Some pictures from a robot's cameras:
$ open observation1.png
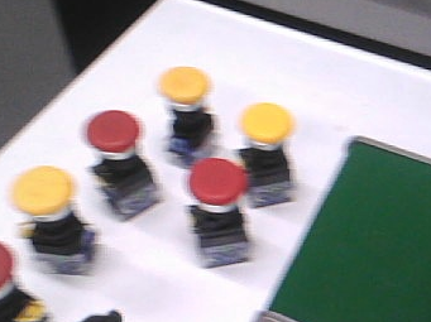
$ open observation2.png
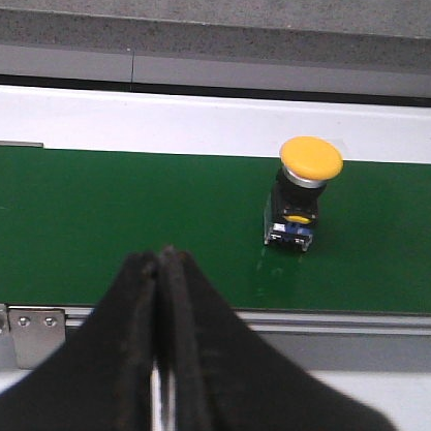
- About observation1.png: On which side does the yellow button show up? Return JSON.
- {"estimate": "left"}
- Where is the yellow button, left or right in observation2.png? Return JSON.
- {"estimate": "right"}
